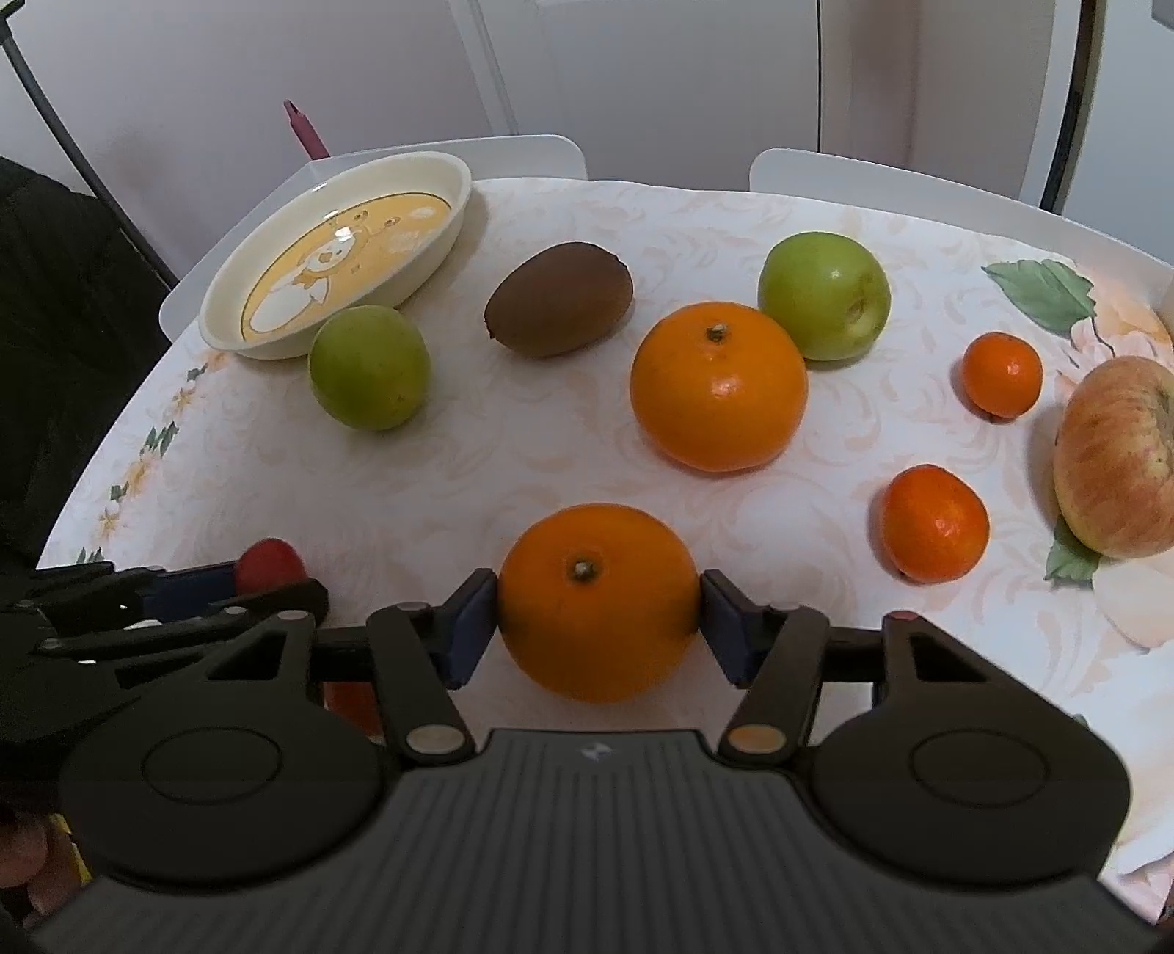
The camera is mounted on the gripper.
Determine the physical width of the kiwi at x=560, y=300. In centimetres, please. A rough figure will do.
Around 7 cm
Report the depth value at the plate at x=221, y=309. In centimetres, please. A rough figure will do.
Around 30 cm
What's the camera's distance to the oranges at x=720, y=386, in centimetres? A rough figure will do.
Around 16 cm
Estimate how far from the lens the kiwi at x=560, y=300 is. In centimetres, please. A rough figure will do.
Around 22 cm
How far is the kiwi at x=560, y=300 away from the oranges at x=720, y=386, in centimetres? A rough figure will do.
Around 9 cm
